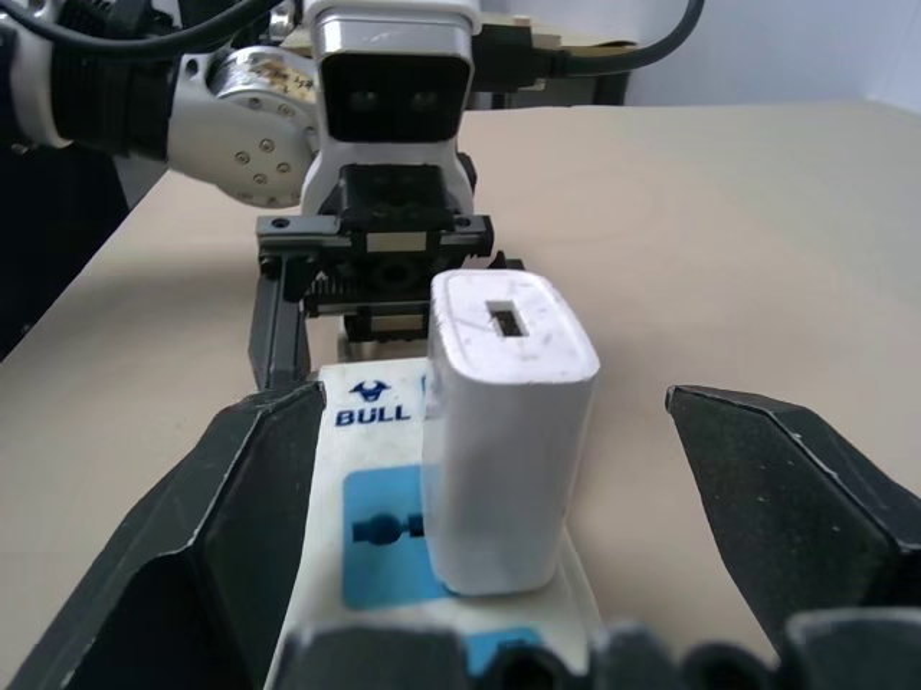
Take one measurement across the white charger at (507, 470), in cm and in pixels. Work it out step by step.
Physical span ≈ 6.3 cm
Edge pixels: (501, 592), (519, 271)
Apparent span = √((519 − 501)² + (592 − 271)²) = 322 px
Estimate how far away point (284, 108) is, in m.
0.234
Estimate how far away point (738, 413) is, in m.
0.082
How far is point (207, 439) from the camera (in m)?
0.071
